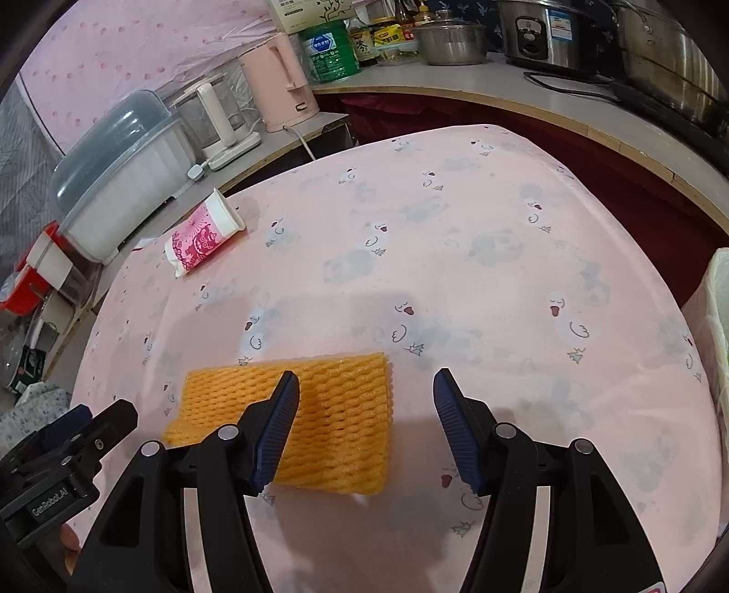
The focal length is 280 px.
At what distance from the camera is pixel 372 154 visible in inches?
11.05

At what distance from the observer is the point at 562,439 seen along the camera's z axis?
0.095m

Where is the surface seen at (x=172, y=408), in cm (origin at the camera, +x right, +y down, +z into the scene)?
(-14.3, 7.5, 16.3)

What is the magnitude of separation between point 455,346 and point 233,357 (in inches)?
5.51

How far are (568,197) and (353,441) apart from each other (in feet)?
0.747

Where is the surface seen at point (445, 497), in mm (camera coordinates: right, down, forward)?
(34, 82, 98)

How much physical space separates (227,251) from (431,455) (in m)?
0.250

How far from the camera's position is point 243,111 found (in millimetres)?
620

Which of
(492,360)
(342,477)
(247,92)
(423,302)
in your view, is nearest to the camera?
(342,477)

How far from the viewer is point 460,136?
0.260 m

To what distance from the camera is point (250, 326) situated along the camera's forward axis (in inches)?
7.31

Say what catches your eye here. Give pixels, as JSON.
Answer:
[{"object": "bin", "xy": [720, 319]}, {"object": "orange foam net", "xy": [319, 420]}]

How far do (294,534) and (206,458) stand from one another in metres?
0.080

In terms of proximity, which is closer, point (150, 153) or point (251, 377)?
point (251, 377)

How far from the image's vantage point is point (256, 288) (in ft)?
0.679

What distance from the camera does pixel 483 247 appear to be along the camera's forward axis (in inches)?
6.64

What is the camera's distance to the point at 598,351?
0.110 meters
